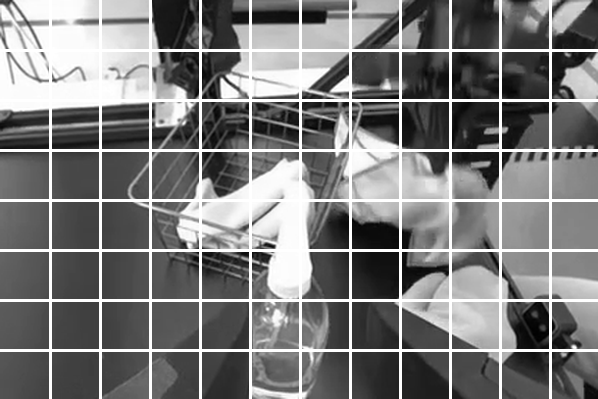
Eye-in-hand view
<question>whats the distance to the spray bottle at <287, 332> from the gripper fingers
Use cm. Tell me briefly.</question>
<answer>The gap between the jaw tips and the spray bottle at <287, 332> is about 27.1 cm.</answer>
